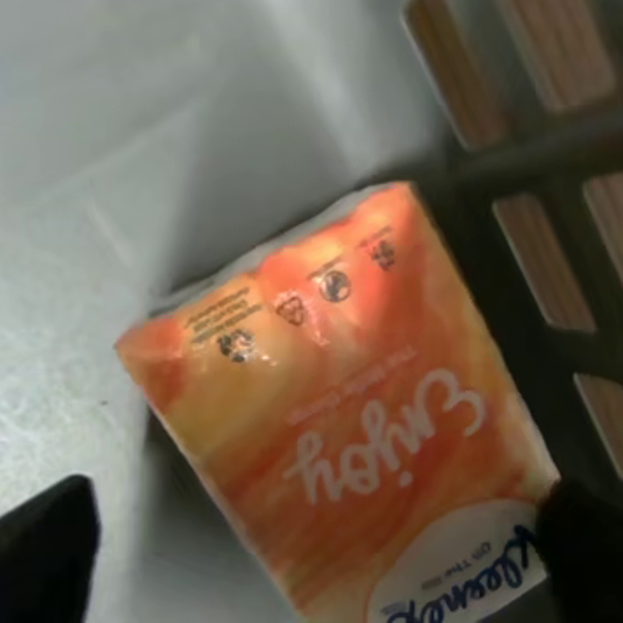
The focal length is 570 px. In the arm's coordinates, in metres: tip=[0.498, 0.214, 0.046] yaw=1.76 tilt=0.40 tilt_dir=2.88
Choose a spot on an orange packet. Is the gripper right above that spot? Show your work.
Orange packet: at (321, 377)
Where the gripper would land: (309, 510)
Offset right in the picture ≈ 0.001 m
Offset up in the picture ≈ 0.025 m
Picture right, in the arm's axes = (cos(yaw), sin(yaw)) = (cos(1.76), sin(1.76)) = (-0.188, 0.982)
Picture up, in the arm's axes = (-sin(yaw), cos(yaw)) = (-0.982, -0.188)
Move = offset right · picture right + offset up · picture up = 0.001 · (-0.188, 0.982) + 0.025 · (-0.982, -0.188) = (-0.025, -0.004) m
Goal = tip + move = (0.498, 0.214) + (-0.025, -0.004) = (0.473, 0.210) m
Distance to move = √((-0.025)² + (-0.004)²) = 0.025 m
Lined up (within 0.02 m)? 0.025 ≥ 0.02, so no
